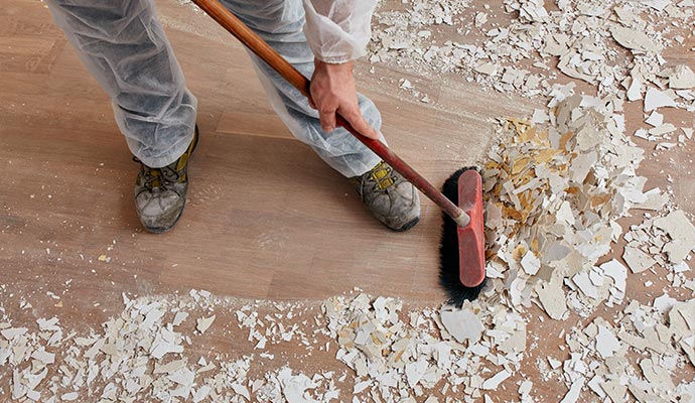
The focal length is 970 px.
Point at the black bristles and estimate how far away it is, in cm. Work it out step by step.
Pixel: (452, 251)
Endpoints: (449, 176), (456, 305)
Apparent size = sqrt((456 - 449)^2 + (305 - 176)^2) = 129 px
Actual size: about 29.7 cm
Distance from the camera = focal length * actual size / apparent size = 970 * 29.7 / 129 = 223.3 cm
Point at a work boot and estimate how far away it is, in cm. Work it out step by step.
Pixel: (162, 191)
Endpoints: (146, 229), (195, 126)
Apparent size = sqrt((195 - 146)^2 + (229 - 126)^2) = 114 px
Actual size: about 27.3 cm
Distance from the camera = focal length * actual size / apparent size = 970 * 27.3 / 114 = 232.3 cm
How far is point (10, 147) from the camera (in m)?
2.495
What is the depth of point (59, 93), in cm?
258.2
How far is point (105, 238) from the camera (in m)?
2.337
